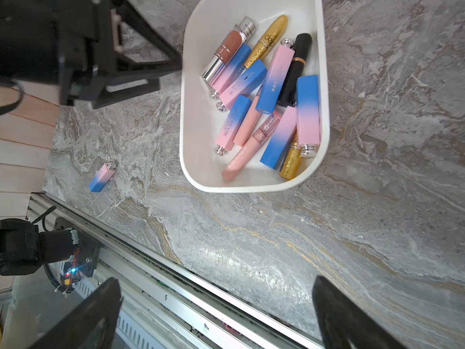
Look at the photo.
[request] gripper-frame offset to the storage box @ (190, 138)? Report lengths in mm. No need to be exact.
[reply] That's 40 mm left, 10 mm up and 196 mm forward.
